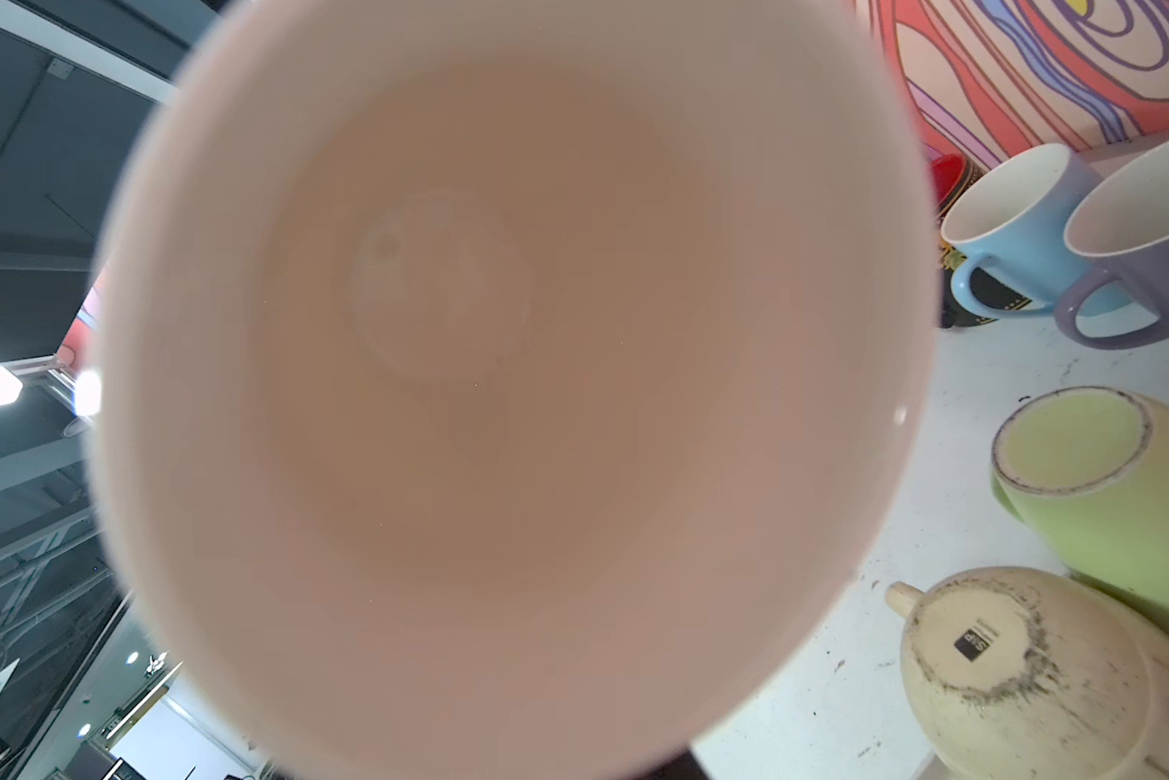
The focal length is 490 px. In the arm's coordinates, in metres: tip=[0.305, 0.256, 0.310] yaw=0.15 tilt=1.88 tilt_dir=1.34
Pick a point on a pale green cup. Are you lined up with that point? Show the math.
Pale green cup: at (1088, 464)
Going straight down, the gripper lands: below the image
Offset right in the image ≈ 0.163 m
Offset up in the image ≈ 0.112 m
Image right, in the arm's axes = (cos(yaw), sin(yaw)) = (cos(0.15), sin(0.15)) = (0.989, 0.149)
Image up, in the arm's axes = (-sin(yaw), cos(yaw)) = (-0.149, 0.989)
Move = offset right × image right + offset up × image up = 0.163 × (0.989, 0.149) + 0.112 × (-0.149, 0.989) = (0.145, 0.135) m
Goal = tip + move = (0.305, 0.256) + (0.145, 0.135) = (0.450, 0.391) m
Length of the move = √(0.145² + 0.135²) = 0.198 m
Lined up (within 0.02 m)? 0.198 ≥ 0.02, so no
